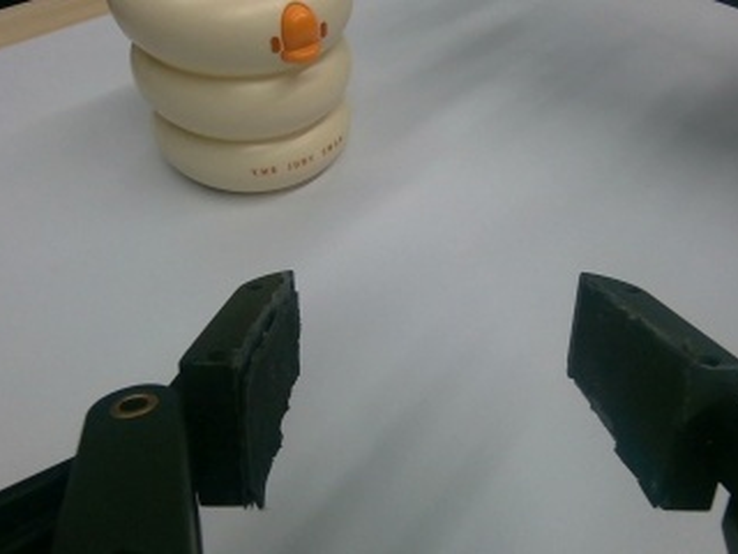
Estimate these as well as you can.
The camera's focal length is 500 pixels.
[INFO] far object point (x=44, y=386) vs point (x=215, y=241): Point (x=215, y=241).
[INFO] depth at the cup @ (x=243, y=105): 218 mm.
[INFO] depth of point (x=227, y=245): 241 mm.
[INFO] sensor-to-point (x=372, y=467) distance: 184 mm.
[INFO] deeper object, point (x=612, y=319) vs point (x=310, y=192): Point (x=310, y=192).
[INFO] camera-to-point (x=40, y=305) distance: 216 mm.
[INFO] spatial distance point (x=372, y=467) to the cup @ (x=243, y=105): 158 mm.
[INFO] point-to-point distance point (x=44, y=386)–point (x=215, y=241): 91 mm.
